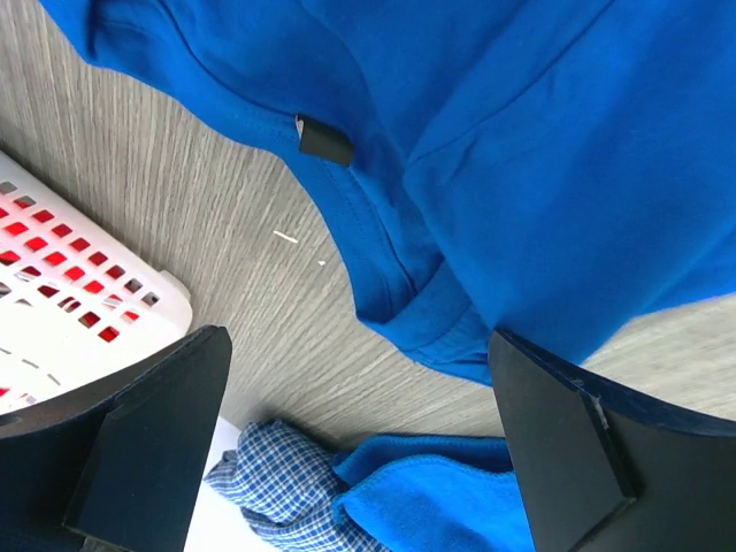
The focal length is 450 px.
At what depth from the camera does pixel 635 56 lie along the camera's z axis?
0.088 meters

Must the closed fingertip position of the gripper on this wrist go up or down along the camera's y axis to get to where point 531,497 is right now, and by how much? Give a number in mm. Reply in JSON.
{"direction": "down", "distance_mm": 36}

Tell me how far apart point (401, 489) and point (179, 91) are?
217mm

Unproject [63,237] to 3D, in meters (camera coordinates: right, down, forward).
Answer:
(-0.145, -0.020, 0.213)

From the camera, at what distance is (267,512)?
0.277m

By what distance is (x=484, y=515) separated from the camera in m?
0.231

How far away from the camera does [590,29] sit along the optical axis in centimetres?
8.9

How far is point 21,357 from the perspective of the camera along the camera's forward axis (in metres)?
0.173

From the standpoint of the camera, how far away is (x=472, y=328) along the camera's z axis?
0.145m

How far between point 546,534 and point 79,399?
0.340 feet

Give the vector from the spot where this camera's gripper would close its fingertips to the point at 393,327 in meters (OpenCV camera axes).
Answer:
(0.012, -0.001, 0.010)

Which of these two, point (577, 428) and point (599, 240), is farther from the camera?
point (599, 240)

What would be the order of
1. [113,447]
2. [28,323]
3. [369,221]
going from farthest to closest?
[28,323] > [369,221] > [113,447]

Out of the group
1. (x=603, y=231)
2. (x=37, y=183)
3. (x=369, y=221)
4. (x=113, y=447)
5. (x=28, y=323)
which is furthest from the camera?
(x=37, y=183)

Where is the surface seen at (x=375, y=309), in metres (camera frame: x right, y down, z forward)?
(0.002, 0.012, 0.167)

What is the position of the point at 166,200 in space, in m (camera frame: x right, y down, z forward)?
(-0.091, -0.035, 0.201)

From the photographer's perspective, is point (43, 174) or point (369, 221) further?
point (43, 174)

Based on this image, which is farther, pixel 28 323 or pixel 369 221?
pixel 28 323

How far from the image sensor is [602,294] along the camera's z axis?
0.115 metres

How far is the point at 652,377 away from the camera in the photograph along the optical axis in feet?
0.481

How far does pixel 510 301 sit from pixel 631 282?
3.1 centimetres

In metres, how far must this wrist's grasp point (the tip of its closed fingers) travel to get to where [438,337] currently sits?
0.027

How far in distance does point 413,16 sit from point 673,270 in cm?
8.4

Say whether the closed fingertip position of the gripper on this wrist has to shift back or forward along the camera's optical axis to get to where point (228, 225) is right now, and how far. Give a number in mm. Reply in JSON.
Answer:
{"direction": "forward", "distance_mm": 44}

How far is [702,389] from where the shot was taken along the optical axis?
141 mm

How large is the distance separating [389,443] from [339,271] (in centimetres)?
12.0

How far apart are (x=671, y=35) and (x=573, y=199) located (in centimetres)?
3.7
